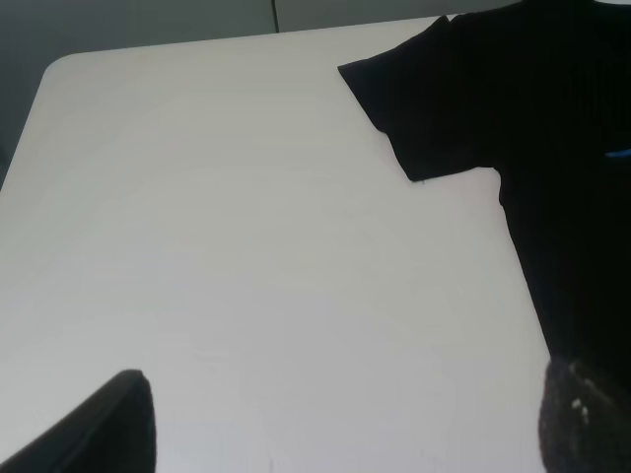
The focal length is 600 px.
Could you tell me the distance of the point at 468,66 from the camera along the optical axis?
563 mm

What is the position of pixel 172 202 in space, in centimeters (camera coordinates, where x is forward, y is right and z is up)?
(47.4, -11.8, 3.0)

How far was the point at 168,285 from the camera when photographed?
42.4 centimetres

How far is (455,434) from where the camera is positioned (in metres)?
0.35

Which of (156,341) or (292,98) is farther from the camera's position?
(292,98)

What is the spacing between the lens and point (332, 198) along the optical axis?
47.0 centimetres

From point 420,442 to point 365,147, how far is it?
0.25 metres

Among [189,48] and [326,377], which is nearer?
[326,377]

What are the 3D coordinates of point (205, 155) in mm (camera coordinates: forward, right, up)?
(506, -98, 72)

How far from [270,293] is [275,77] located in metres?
0.25

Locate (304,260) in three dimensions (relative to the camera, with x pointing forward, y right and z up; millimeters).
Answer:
(433, -12, -15)

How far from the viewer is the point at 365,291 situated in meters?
0.41

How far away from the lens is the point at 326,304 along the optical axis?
40.8 cm

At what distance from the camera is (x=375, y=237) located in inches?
17.46

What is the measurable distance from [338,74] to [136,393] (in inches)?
20.12

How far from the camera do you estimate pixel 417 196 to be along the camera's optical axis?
46.8 centimetres

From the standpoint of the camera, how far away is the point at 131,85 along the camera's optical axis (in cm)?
57.0

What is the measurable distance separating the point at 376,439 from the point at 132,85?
40.3 centimetres

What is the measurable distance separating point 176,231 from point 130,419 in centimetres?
37.3

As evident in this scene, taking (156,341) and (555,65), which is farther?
(555,65)

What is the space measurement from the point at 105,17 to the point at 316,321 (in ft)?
1.49
